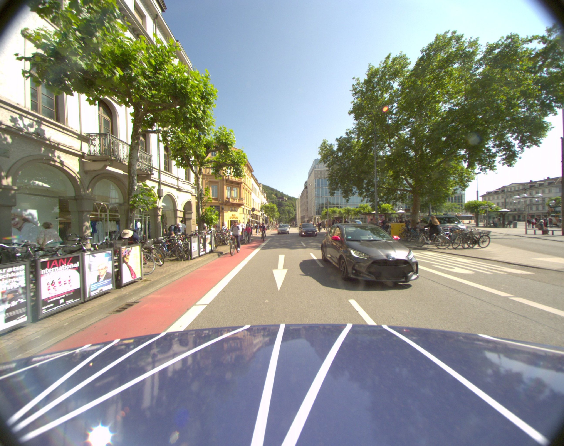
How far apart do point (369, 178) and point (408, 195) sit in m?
6.31

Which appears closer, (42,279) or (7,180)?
(42,279)

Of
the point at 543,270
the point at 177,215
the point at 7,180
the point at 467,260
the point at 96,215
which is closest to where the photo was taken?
the point at 7,180

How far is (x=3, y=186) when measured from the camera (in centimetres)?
596

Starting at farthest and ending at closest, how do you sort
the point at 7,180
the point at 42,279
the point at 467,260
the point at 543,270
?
the point at 467,260
the point at 543,270
the point at 7,180
the point at 42,279

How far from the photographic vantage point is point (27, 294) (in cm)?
296

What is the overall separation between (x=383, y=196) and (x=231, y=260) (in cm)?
2195

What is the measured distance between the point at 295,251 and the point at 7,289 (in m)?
9.82

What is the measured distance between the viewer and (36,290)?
10.2 ft

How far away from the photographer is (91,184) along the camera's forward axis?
872 centimetres

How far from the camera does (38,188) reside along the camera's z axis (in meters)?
7.34

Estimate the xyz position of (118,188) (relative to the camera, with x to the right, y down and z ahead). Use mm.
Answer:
(-8548, -1910, 10299)

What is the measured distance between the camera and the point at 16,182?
6.62m

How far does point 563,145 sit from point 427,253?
1866 cm

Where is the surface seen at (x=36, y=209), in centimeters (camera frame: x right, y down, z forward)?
(-988, -63, 795)

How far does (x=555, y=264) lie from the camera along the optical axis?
7.22m

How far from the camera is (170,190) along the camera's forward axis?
592 inches

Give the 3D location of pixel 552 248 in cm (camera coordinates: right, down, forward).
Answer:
(1506, 129, 1109)

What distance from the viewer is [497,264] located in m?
7.47

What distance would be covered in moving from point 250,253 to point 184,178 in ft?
35.3

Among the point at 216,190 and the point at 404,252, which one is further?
the point at 216,190

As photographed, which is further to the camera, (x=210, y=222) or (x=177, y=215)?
(x=177, y=215)

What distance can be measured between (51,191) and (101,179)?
1.75 metres
